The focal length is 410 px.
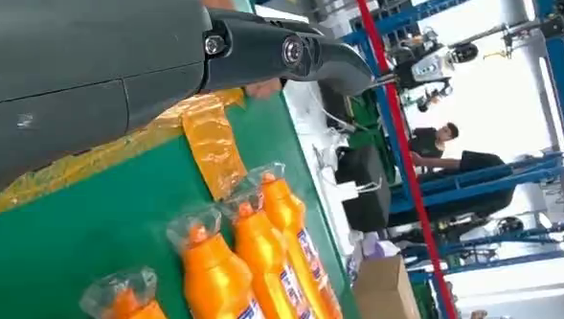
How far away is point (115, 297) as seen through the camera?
0.316 metres

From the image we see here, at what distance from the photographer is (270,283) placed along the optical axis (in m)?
0.541

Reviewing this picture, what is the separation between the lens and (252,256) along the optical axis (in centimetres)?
54.5

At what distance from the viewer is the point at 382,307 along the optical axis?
101.5 centimetres

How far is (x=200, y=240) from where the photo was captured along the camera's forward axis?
442 mm

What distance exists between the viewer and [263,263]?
543mm
